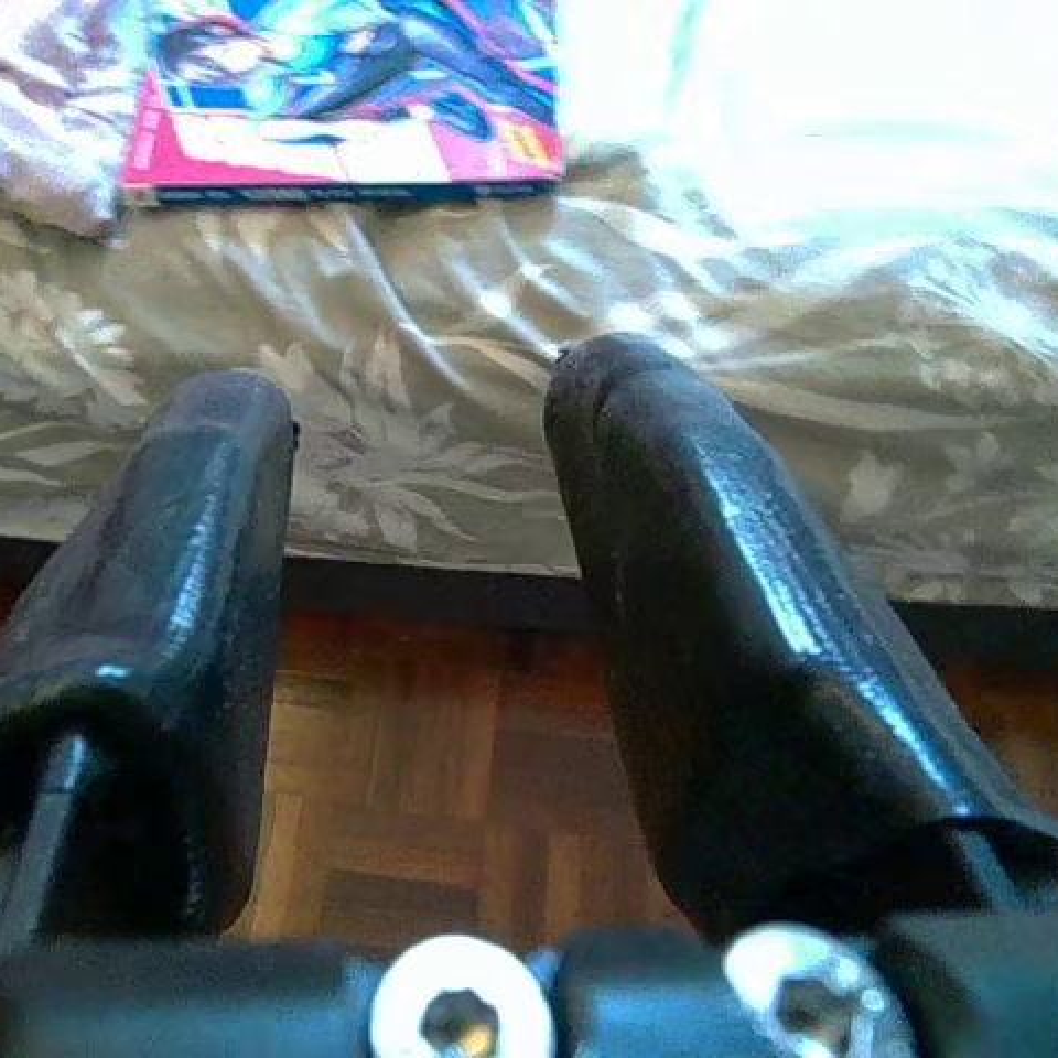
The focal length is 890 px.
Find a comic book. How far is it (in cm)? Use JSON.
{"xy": [349, 100], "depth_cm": 43.4}
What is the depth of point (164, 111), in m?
0.439
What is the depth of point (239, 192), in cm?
42.0
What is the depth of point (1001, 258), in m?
0.388
